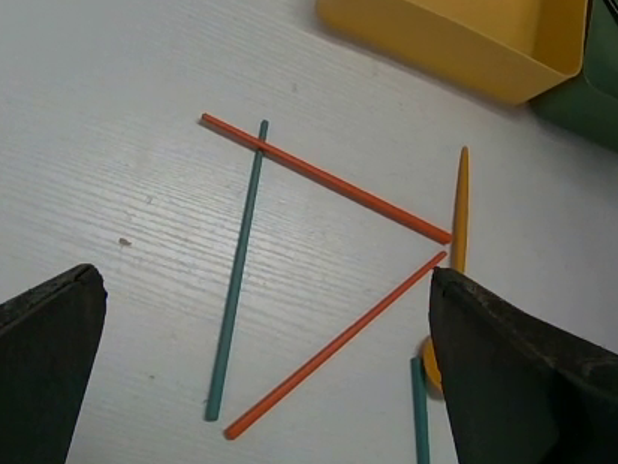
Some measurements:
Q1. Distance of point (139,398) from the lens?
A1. 33 cm

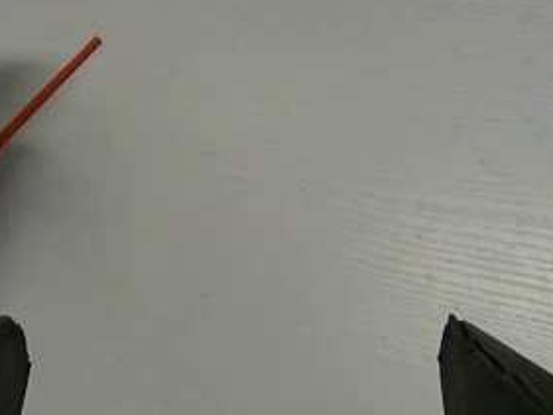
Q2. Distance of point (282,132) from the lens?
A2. 40 cm

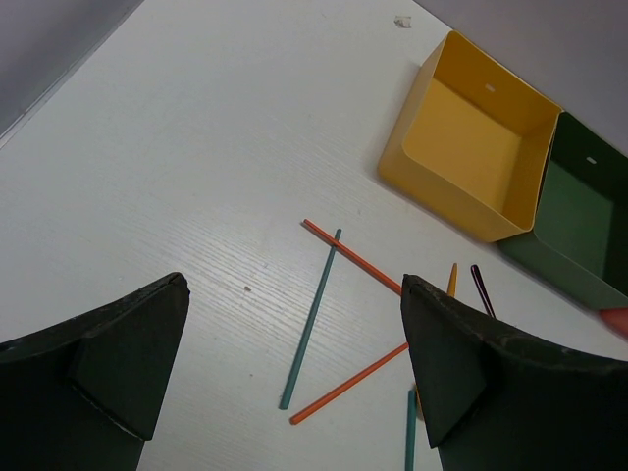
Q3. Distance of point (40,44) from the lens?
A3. 37 cm

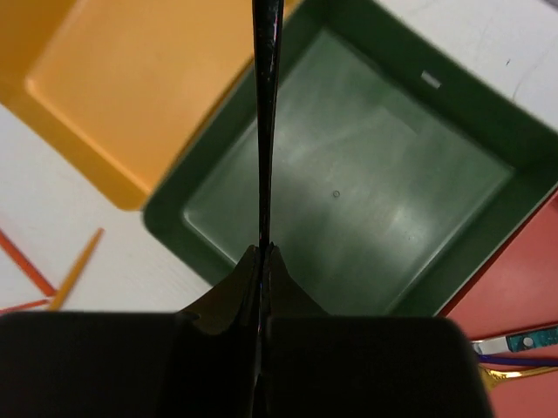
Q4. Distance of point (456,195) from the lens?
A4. 25 cm

